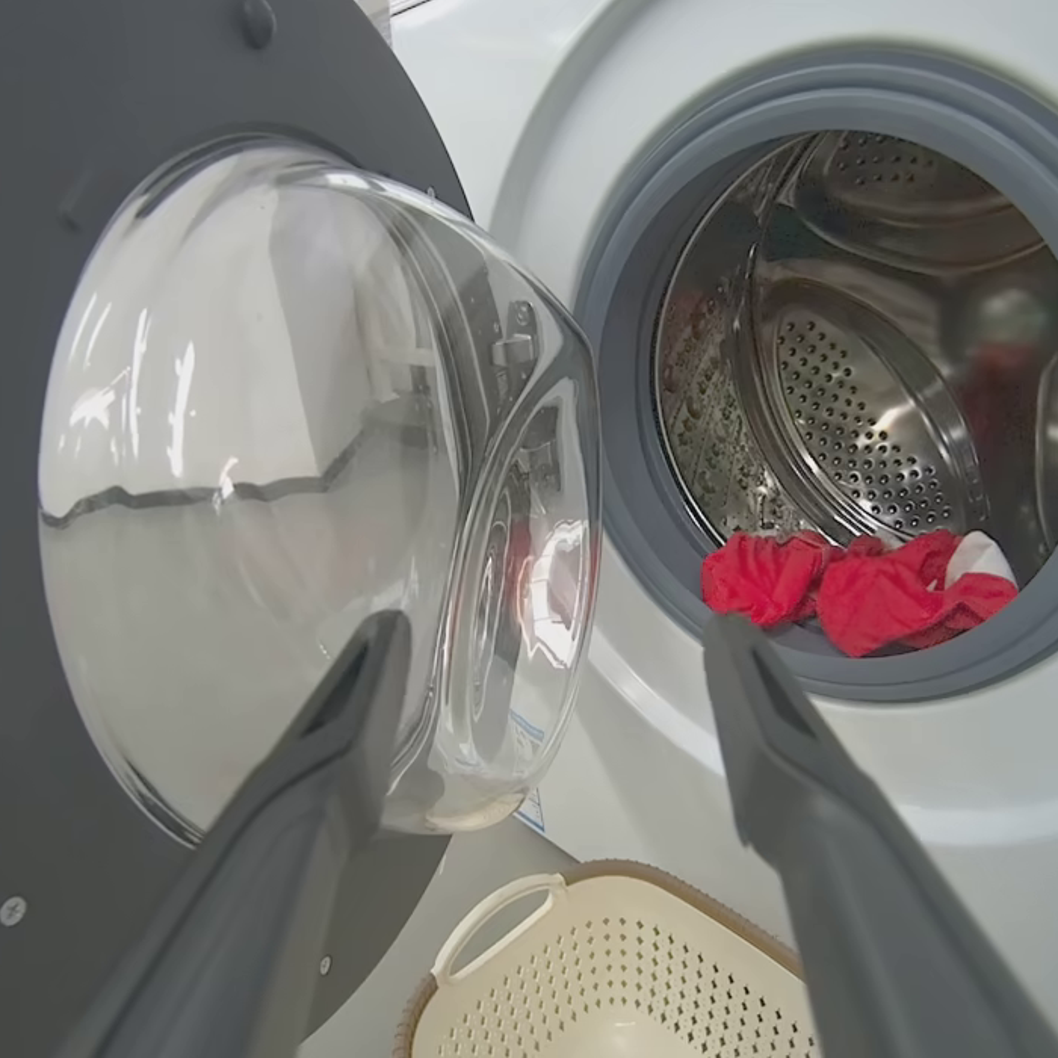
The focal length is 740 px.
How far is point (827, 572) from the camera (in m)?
0.470
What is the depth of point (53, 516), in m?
0.191
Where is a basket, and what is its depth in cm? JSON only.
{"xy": [631, 972], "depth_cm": 56.0}
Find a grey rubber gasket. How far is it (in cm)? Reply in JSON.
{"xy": [900, 92], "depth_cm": 30.0}
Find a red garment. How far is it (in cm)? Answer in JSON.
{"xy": [757, 572], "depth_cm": 49.0}
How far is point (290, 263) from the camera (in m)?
0.252
